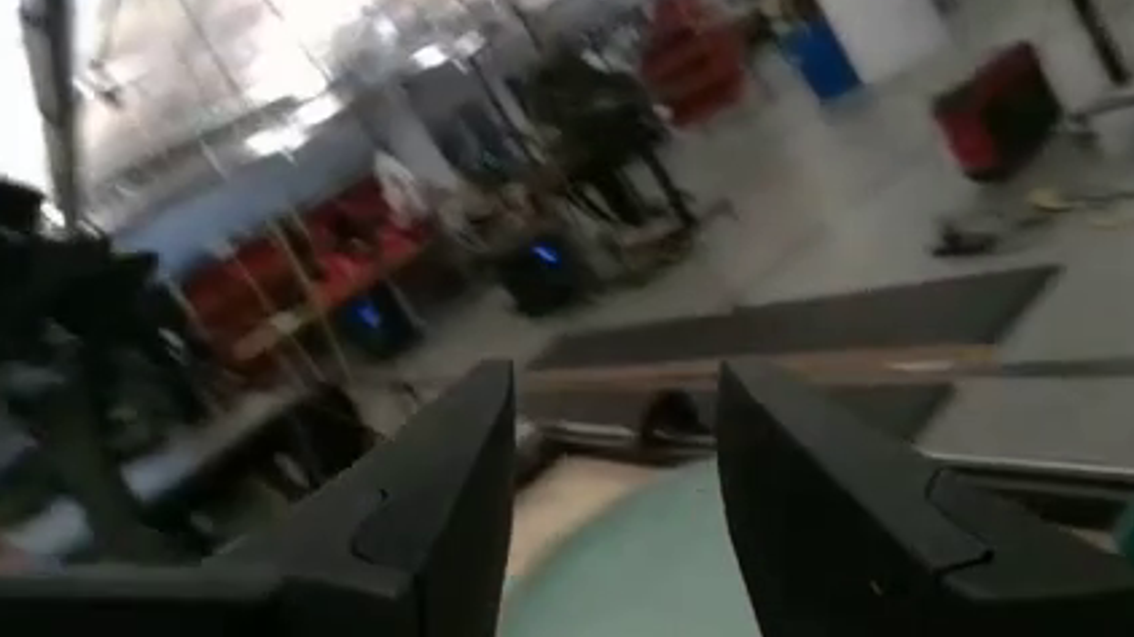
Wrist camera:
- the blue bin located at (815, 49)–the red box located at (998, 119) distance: 1606 millimetres
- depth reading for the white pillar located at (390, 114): 5172 millimetres
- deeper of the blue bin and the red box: the blue bin
